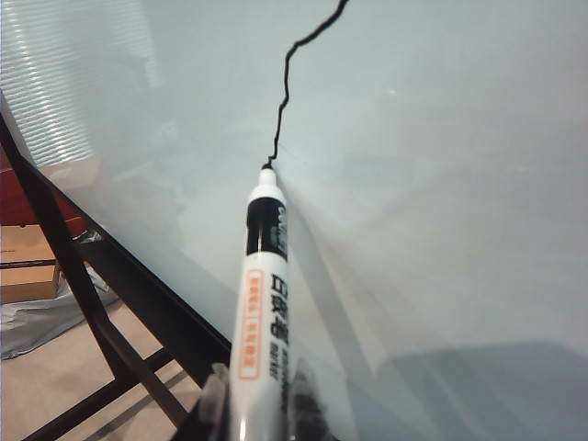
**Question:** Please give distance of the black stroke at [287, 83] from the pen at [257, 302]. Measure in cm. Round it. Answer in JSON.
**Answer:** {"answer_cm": 8}

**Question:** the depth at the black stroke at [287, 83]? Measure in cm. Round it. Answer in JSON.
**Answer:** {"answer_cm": 15}

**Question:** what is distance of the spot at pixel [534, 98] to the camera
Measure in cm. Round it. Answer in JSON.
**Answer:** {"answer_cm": 9}

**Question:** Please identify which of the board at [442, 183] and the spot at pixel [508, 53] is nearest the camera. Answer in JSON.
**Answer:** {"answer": "spot at pixel [508, 53]"}

